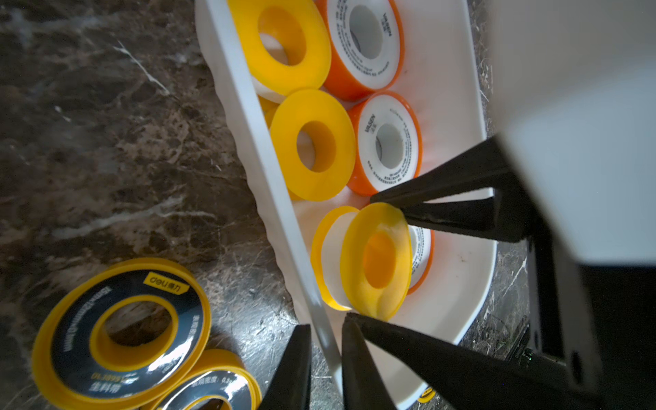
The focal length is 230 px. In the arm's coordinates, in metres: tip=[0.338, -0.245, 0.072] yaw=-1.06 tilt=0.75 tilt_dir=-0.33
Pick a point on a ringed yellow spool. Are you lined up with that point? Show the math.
Ringed yellow spool: pixel (121, 326)
Spot straight below the gripper: (325, 334)
Offset right in the picture ≈ -0.072 m
Offset up in the picture ≈ -0.001 m
Picture right, in the arm's axes = (cos(yaw), sin(yaw)) = (cos(-1.06), sin(-1.06)) = (0.489, -0.872)
Picture up, in the arm's axes = (-sin(yaw), cos(yaw)) = (0.872, 0.489)
Move = offset right × picture right + offset up × picture up = -0.072 × (0.489, -0.872) + (-0.001) × (0.872, 0.489) = (-0.036, 0.062) m
Target = tip + move = (0.338, -0.245) + (-0.036, 0.062) = (0.302, -0.183) m
Distance to move = √((-0.036)² + 0.062²) = 0.072 m
Lined up (within 0.02 m)? 0.072 ≥ 0.02, so no
